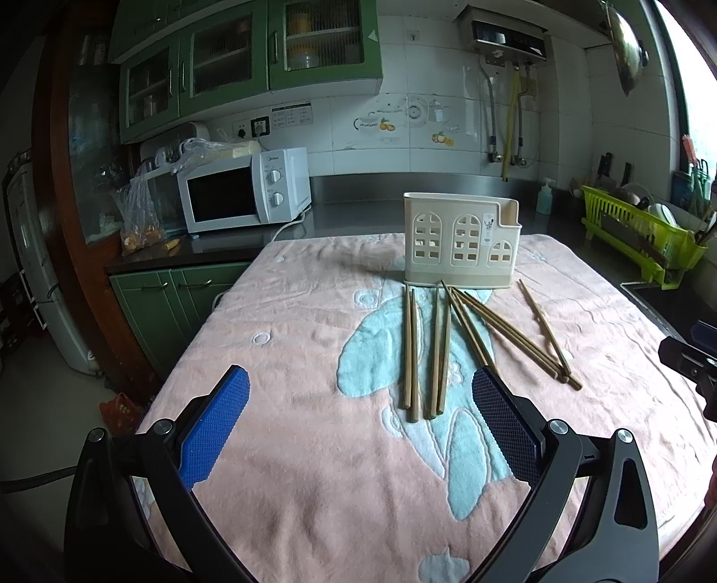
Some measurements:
Tell me how far into the scene the surface at 135,217 sits, measured from the camera. (in centimetres) Roughly is fine. Just the number.
80
How far into the scene is the surface at 332,225, counting from the camera, in centimetres? Roughly is fine. Just the number.
81
Can you tell how far the surface at 194,106 is from the camera, in centimetres? Roughly is fine. Just the number.
68
Is the separation between the surface at 534,349 and the camera under 50cm? Yes or no?
yes
How far off is the surface at 139,259 from whoever took this picture, in centimetres? Roughly is fine. Just the number.
75
the surface at 144,319 further than 40cm from cam
Yes or no?
yes
how far away is the surface at 256,200 from the camera in this shot
(in centimetres) Roughly is fine. Just the number.
81
